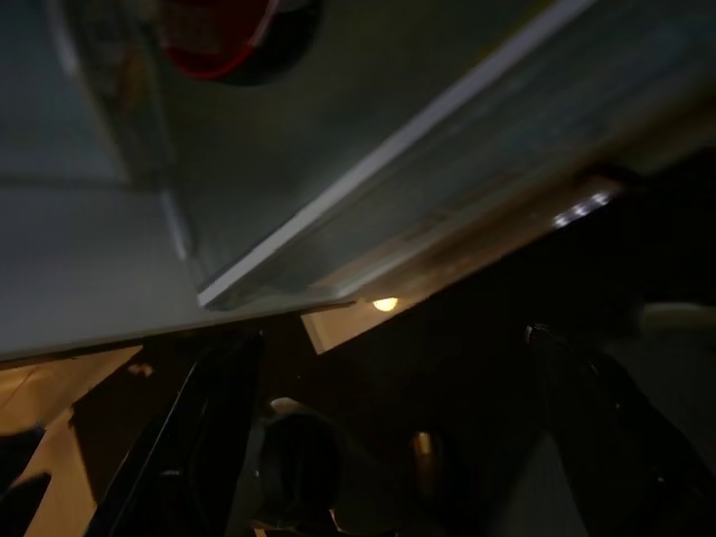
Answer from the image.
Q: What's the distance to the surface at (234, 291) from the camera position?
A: About 43.9 cm from the camera.
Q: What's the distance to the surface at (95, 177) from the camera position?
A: About 38.2 cm from the camera.
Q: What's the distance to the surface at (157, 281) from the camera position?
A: About 39.2 cm from the camera.
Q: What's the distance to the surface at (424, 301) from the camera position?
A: About 69.3 cm from the camera.
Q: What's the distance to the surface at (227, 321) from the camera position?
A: About 44.5 cm from the camera.
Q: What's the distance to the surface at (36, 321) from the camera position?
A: About 30.7 cm from the camera.
